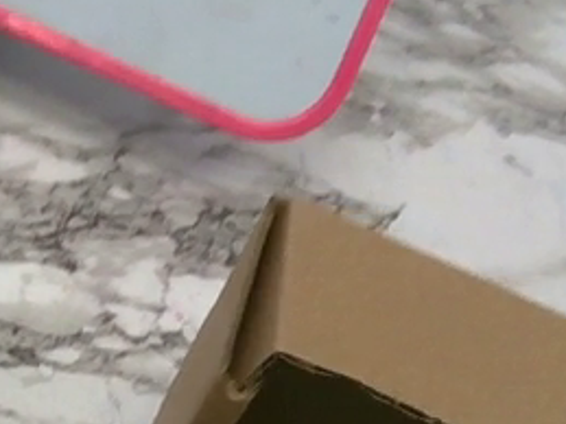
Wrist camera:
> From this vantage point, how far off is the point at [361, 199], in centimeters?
32.5 centimeters
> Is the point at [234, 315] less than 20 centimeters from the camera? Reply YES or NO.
YES
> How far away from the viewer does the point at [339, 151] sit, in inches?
13.3 inches
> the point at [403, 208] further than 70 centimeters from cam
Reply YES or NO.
NO
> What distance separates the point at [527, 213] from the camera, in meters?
0.360 meters
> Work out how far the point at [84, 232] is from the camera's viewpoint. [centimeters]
26.5 centimeters
